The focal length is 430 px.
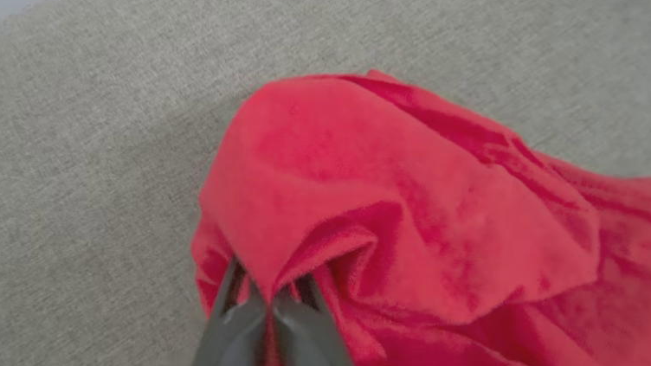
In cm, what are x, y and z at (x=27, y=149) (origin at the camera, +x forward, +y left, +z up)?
(15.5, 11.8, 1.3)

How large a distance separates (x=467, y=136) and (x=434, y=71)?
40 millimetres

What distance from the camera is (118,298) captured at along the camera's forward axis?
0.14 m

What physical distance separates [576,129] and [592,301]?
0.238ft

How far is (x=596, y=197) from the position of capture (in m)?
0.17

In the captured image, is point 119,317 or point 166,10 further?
point 166,10

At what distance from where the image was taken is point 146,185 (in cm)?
15.6

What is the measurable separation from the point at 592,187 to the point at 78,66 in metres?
0.21

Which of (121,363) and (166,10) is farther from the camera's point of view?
(166,10)

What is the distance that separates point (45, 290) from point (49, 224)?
0.95 inches

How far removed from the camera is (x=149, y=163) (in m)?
0.16

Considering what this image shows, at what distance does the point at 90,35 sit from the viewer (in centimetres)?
18.0

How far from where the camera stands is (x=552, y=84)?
0.19m

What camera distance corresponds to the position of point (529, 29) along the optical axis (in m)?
0.20

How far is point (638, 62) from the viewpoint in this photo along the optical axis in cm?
20.3

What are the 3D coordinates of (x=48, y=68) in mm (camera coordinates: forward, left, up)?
(171, 120, 50)

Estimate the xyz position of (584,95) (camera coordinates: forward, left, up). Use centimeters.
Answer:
(19.2, -10.9, 3.7)

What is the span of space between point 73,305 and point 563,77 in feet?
0.71

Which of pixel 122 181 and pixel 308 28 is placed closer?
pixel 122 181

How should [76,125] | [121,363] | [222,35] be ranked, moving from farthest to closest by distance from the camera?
[222,35] > [76,125] > [121,363]

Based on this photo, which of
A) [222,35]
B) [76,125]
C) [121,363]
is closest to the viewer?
[121,363]

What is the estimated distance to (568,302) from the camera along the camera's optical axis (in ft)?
0.49
